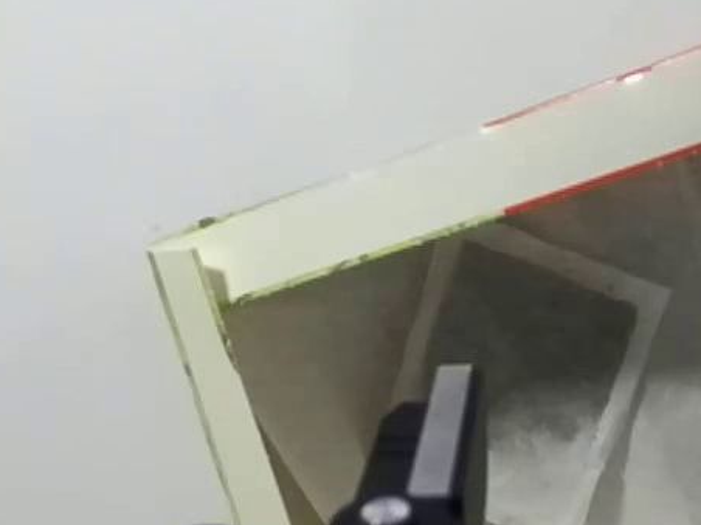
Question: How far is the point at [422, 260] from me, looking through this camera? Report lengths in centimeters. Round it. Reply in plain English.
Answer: It's roughly 30 cm from the lens.

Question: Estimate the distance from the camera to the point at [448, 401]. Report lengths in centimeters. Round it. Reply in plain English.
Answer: Roughly 14 cm.

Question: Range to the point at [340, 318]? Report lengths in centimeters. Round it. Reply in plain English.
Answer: The point at [340, 318] sits about 30 cm away.

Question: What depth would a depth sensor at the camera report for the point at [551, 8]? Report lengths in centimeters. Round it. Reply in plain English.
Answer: Somewhere near 35 cm.

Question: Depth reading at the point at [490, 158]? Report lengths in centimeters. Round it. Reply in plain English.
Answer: Approximately 23 cm.

